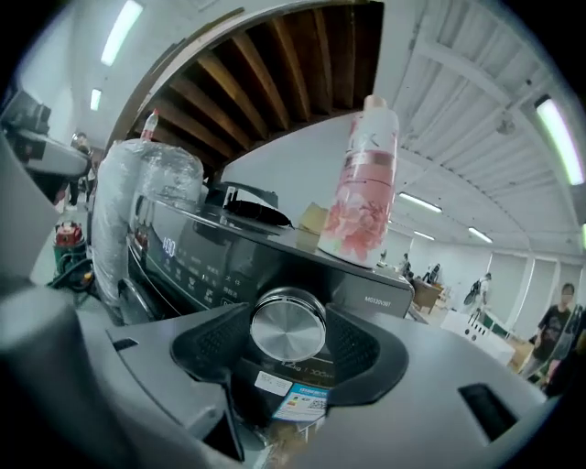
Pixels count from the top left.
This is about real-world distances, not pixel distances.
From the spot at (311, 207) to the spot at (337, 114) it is 1.32 m.
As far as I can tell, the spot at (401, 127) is 1.35 m from the camera.
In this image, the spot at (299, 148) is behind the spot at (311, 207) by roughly 0.49 m.
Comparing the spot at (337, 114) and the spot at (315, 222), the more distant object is the spot at (337, 114).
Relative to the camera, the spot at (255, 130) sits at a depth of 1.32 m.
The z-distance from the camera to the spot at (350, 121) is 1.34 m.
